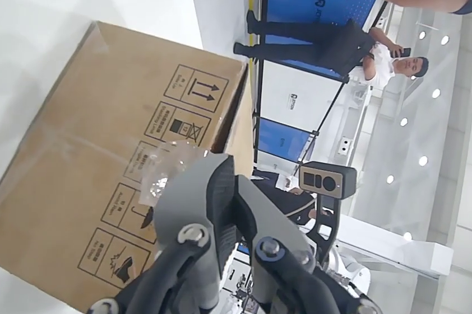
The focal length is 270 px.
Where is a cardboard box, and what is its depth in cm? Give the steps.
Location: (65, 223)
Edges: (56, 297), (197, 50)
Apparent size = sqrt((197 - 56)^2 + (297 - 50)^2) = 284 px
Actual size: about 23.1 cm
Depth = focal length * actual size / apparent size = 270 * 23.1 / 284 = 22.0 cm
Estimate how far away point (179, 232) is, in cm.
8.8
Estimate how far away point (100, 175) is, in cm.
21.4
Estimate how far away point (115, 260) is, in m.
0.196
